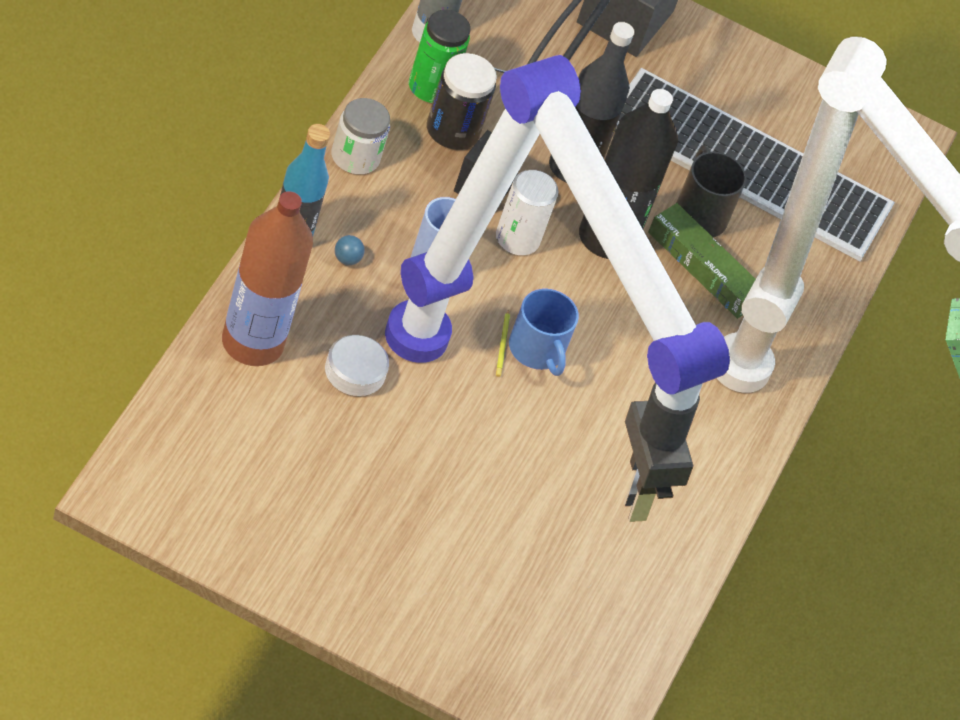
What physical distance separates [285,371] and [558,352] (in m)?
0.379

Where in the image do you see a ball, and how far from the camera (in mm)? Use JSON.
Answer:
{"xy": [349, 250], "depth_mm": 4698}

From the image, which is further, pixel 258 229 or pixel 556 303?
pixel 556 303

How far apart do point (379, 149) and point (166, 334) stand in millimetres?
825

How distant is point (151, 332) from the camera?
5.485m

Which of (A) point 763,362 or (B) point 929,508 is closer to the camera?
(A) point 763,362

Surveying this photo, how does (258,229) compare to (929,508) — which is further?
(929,508)

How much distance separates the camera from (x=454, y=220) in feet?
14.485

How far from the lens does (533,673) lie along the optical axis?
4.391 meters

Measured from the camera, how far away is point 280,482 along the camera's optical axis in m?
4.486

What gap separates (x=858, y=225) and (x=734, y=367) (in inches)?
14.74

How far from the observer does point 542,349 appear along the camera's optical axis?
183.28 inches

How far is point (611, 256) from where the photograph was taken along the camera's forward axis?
4084 millimetres

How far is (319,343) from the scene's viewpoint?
4638 millimetres

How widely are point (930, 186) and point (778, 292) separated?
373mm

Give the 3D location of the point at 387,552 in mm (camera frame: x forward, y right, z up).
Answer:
(4455, -123, -257)

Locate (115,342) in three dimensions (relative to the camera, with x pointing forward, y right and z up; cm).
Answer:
(545.7, -59.6, 2.9)

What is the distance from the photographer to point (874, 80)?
426.3 cm
